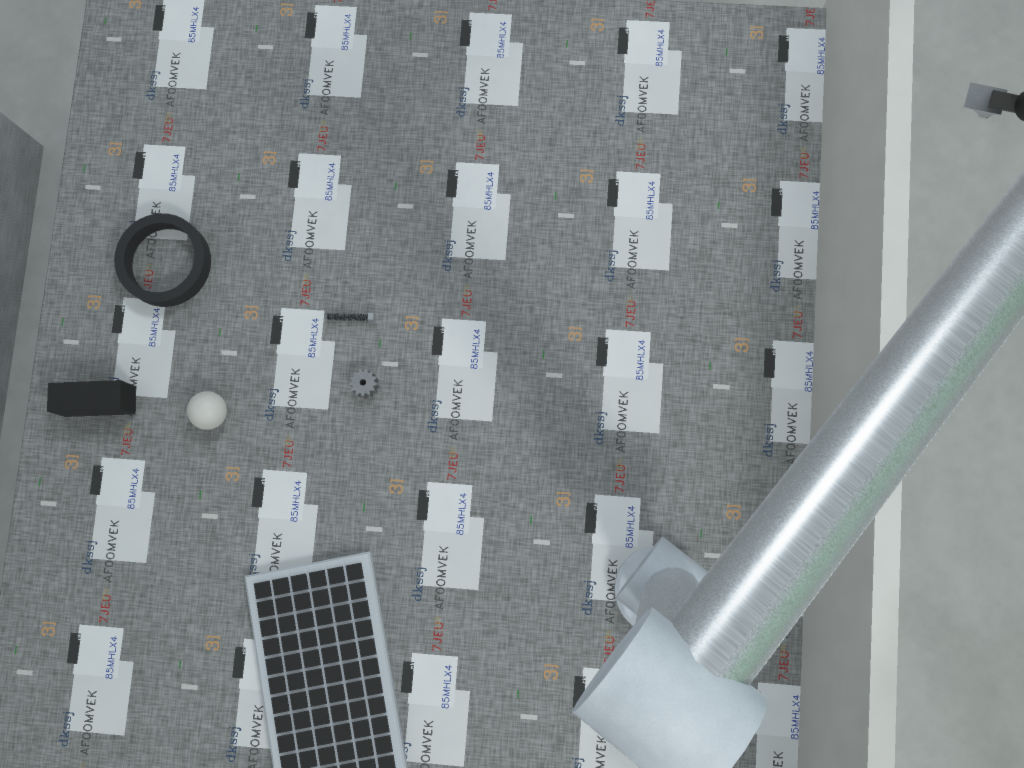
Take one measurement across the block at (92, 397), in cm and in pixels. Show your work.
Physical size ≈ 8.6 cm
Endpoints: (47, 400), (135, 396)
Size in the image = √((135 - 47)² + (400 - 396)²) = 88 px
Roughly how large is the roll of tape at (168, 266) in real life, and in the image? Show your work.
Physical size ≈ 10.3 cm
Endpoints: (129, 227), (195, 293)
Size in the image = √((195 - 129)² + (293 - 227)²) = 93 px
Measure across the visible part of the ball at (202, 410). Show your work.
Physical size ≈ 3.9 cm
Endpoints: (187, 410), (226, 410)
Size in the image = 226 - 187 = 39 px
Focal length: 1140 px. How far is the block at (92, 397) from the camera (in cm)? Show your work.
Depth = focal length · physical size / size in the image = 1140 · 8.6 / 88 = 111.4 cm
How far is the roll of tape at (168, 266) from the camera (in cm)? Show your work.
Depth = focal length · physical size / size in the image = 1140 · 10.3 / 93 = 126.3 cm
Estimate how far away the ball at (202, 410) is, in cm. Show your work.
Depth = focal length · physical size / size in the image = 1140 · 3.9 / 39 = 114.0 cm
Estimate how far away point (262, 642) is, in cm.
114.5
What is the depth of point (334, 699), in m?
1.13
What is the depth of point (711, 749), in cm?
53.5
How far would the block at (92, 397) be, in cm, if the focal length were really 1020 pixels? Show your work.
Depth = focal length · physical size / size in the image = 1020 · 8.6 / 88 = 99.7 cm
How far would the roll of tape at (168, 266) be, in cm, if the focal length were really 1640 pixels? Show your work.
Depth = focal length · physical size / size in the image = 1640 · 10.3 / 93 = 181.6 cm
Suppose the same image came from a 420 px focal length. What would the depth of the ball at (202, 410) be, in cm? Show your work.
Depth = focal length · physical size / size in the image = 420 · 3.9 / 39 = 42.0 cm
